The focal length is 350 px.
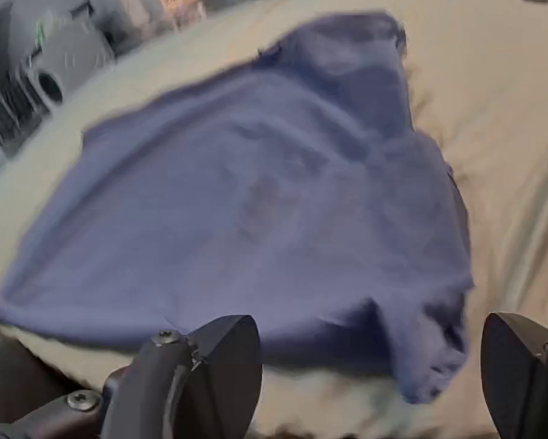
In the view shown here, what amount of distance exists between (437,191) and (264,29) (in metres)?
0.727

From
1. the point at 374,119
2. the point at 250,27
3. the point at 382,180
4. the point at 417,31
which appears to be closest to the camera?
the point at 382,180

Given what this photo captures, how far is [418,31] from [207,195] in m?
0.369

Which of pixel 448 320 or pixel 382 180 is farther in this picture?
pixel 382 180

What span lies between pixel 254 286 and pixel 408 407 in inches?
4.77

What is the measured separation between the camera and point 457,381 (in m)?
0.141

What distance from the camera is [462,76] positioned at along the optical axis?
0.984ft

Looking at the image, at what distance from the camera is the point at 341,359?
0.583ft

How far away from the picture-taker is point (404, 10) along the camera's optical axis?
0.490 meters

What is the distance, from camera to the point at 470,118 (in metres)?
0.256

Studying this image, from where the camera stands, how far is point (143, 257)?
33.5 centimetres

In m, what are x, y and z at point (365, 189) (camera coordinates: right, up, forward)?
(0.063, 0.021, 0.233)

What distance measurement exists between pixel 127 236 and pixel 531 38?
1.727 feet

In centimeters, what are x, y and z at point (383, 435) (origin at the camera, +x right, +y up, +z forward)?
(4.6, -11.1, 14.8)

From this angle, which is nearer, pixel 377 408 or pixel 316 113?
pixel 377 408

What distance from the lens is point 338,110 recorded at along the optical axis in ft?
1.116

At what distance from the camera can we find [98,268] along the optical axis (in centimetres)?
36.0

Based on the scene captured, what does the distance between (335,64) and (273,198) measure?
20.4 centimetres

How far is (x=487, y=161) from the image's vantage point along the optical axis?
0.219 meters

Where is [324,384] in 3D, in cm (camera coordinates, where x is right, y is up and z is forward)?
(2.4, -9.4, 18.3)

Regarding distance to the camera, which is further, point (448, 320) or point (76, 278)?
point (76, 278)

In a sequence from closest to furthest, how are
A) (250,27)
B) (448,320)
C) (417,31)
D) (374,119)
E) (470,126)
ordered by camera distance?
(448,320), (470,126), (374,119), (417,31), (250,27)

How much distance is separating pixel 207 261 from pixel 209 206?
0.071 m
